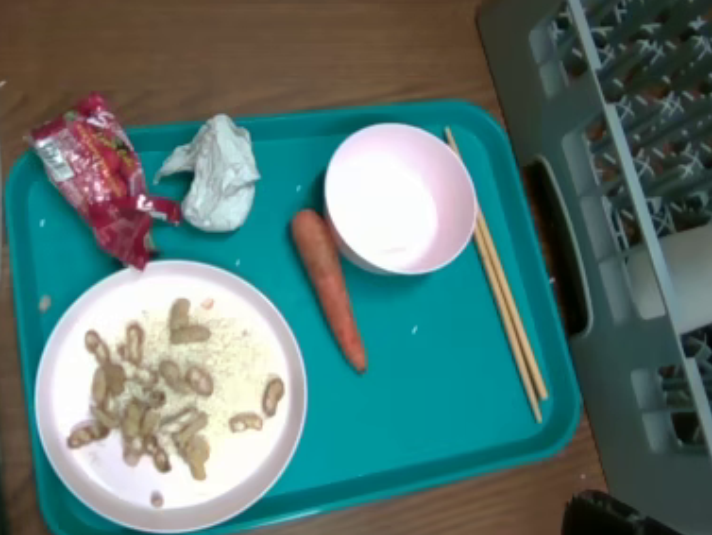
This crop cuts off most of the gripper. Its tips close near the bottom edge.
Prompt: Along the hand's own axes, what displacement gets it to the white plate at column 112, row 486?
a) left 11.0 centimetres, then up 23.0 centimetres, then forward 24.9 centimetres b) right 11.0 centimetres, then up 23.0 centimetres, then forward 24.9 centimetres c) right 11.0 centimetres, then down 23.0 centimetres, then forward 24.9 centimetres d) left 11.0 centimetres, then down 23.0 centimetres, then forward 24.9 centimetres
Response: d) left 11.0 centimetres, then down 23.0 centimetres, then forward 24.9 centimetres

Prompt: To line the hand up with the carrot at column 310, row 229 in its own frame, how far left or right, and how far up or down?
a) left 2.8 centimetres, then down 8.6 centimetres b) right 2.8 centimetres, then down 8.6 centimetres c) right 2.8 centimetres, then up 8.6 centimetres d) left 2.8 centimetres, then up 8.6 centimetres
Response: b) right 2.8 centimetres, then down 8.6 centimetres

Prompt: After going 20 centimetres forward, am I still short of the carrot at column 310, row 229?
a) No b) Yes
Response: b) Yes

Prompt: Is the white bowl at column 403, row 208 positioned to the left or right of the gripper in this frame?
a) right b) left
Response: a) right

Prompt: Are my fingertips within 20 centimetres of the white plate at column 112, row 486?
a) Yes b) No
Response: b) No

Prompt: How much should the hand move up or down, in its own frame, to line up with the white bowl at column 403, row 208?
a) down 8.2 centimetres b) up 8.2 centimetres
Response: a) down 8.2 centimetres

